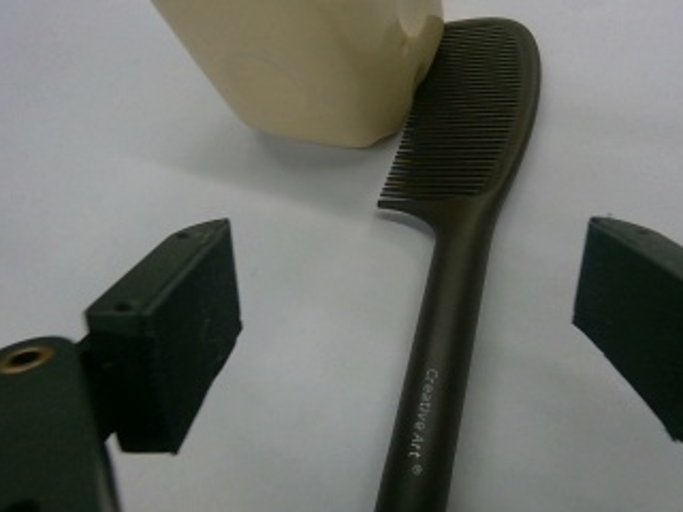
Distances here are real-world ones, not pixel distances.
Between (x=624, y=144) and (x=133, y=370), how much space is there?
0.577ft

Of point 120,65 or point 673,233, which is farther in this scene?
point 120,65

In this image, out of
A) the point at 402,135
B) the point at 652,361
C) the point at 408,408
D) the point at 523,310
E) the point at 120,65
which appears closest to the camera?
the point at 652,361

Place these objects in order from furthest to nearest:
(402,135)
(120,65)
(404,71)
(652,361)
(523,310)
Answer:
(120,65), (402,135), (404,71), (523,310), (652,361)

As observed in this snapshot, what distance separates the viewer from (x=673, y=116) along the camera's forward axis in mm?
164

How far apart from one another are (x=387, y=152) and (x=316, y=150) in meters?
0.033

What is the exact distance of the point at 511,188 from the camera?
16.9 cm

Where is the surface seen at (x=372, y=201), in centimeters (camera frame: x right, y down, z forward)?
(1.3, -2.2, 18.8)

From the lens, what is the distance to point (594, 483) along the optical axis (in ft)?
0.407

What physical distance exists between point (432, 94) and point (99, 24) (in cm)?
24.8

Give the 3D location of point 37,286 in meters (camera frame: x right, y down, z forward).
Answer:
(-0.140, 0.014, 0.224)

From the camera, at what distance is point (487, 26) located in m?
0.200

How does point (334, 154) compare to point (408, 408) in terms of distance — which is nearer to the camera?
point (408, 408)

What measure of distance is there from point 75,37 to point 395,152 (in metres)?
0.253

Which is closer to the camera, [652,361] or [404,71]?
[652,361]

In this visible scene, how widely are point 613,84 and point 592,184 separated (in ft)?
0.161

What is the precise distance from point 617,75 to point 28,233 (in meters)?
0.282

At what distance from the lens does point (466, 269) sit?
0.150 meters

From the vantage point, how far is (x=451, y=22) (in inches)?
8.19

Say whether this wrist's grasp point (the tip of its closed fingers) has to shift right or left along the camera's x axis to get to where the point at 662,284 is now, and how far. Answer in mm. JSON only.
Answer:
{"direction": "right", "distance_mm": 37}

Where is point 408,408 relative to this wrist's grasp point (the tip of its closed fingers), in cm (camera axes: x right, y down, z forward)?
(0.2, 3.7, 1.9)

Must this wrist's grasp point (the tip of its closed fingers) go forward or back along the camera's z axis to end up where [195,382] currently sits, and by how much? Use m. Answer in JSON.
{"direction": "back", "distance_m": 0.028}

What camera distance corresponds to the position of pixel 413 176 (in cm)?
17.8

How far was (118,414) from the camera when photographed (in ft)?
0.245

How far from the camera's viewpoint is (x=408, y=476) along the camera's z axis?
0.122 meters

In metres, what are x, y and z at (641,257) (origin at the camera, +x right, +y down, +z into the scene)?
(0.054, 0.000, 0.079)

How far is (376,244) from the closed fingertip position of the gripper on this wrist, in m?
0.068
